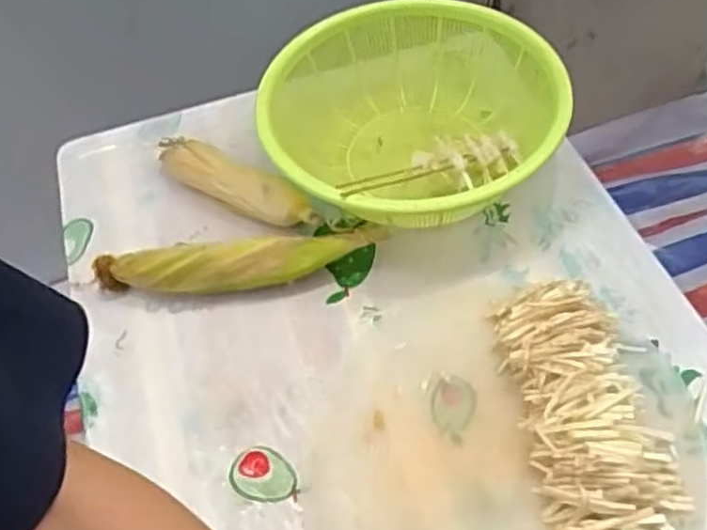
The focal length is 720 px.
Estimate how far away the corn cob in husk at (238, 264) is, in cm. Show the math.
Endpoints: (92, 266), (383, 238)
Actual size ≈ 28.9 cm
Size in the image = √((383 − 92)² + (266 − 238)²) = 292 px
Distance from the camera = focal length × actual size / size in the image = 720 × 28.9 / 292 = 71.3 cm
